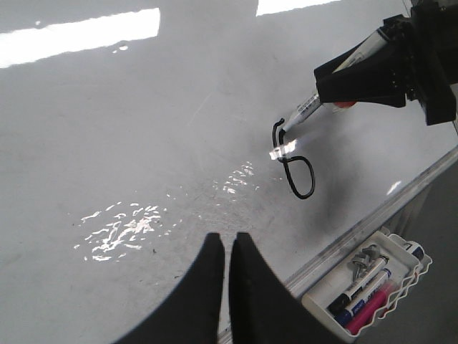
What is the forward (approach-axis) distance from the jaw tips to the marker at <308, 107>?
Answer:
23.7cm from the fingertips.
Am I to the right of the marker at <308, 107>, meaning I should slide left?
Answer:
Nope
